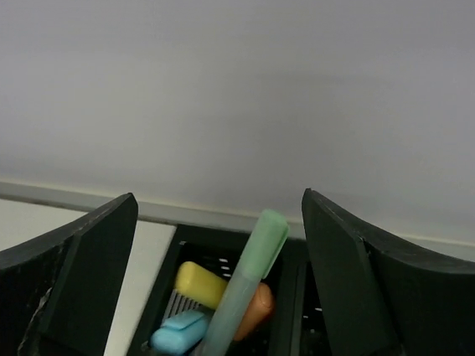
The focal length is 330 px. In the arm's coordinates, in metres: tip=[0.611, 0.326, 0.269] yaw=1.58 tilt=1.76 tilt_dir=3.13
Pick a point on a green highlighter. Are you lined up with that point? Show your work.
Green highlighter: pixel (268, 236)
Going straight down, the gripper lands at: (238, 301)
Offset right in the image ≈ 0.022 m
Offset up in the image ≈ 0.024 m
Image right, in the arm's axes = (cos(yaw), sin(yaw)) = (cos(1.58), sin(1.58)) = (-0.009, 1.000)
Image up, in the arm's axes = (-sin(yaw), cos(yaw)) = (-1.000, -0.009)
Move = offset right * image right + offset up * image up = 0.022 * (-0.009, 1.000) + 0.024 * (-1.000, -0.009) = (-0.024, 0.022) m
Target = tip + move = (0.611, 0.326) + (-0.024, 0.022) = (0.587, 0.348) m
Distance to move = sqrt((-0.024)^2 + 0.022^2) = 0.033 m
Lined up (within 0.02 m)? 0.033 >= 0.02, so no
